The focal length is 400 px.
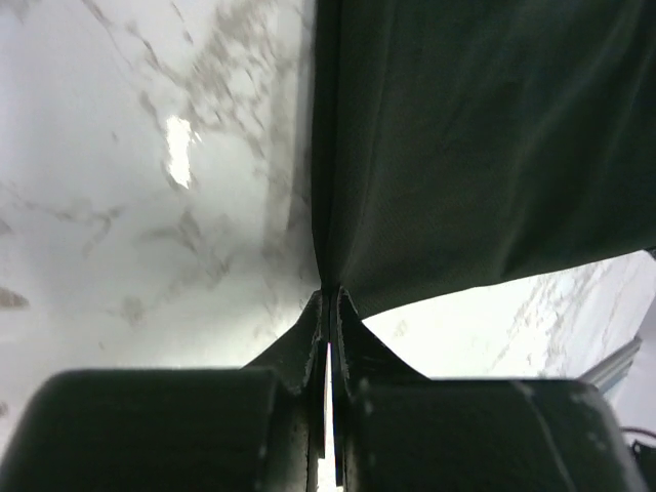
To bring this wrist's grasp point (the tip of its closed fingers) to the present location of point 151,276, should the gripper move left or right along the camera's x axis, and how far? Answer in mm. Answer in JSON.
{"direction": "left", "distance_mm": 53}

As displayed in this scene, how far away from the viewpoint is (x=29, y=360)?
0.351 ft

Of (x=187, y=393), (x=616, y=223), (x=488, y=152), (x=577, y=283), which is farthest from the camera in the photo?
(x=577, y=283)

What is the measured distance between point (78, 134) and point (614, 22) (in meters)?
0.256

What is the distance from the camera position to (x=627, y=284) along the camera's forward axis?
18.76 inches

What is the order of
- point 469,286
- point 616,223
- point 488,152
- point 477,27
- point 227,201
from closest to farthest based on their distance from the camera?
1. point 227,201
2. point 477,27
3. point 488,152
4. point 469,286
5. point 616,223

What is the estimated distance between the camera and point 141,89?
0.326 feet

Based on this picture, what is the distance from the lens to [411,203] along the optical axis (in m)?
0.171

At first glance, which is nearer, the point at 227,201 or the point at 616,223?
the point at 227,201

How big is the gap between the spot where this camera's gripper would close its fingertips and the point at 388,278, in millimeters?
37

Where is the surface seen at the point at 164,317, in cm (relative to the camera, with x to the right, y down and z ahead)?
(-5.4, 2.2, 12.6)

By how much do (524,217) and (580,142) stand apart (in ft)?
0.191

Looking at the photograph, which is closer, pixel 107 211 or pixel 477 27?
pixel 107 211

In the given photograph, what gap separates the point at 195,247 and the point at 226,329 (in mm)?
35

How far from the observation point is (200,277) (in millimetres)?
129

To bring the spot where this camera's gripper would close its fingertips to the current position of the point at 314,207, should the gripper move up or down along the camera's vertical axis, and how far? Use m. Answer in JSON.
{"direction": "up", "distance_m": 0.033}

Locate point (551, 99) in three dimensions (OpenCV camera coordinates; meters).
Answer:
(0.111, -0.075, 0.202)

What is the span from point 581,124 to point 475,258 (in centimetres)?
10.4

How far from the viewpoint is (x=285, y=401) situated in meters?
0.041

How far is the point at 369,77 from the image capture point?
134 millimetres

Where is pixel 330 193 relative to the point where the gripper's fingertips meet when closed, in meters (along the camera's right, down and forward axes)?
(0.000, -0.038, -0.004)

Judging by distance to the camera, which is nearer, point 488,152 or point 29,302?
point 29,302

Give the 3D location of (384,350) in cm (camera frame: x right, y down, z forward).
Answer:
(1.1, 2.3, 8.9)

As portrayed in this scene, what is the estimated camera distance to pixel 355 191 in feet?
0.476

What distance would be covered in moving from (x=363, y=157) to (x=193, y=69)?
6.2cm

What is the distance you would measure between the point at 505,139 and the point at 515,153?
0.45 inches

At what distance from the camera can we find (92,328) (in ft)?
0.374
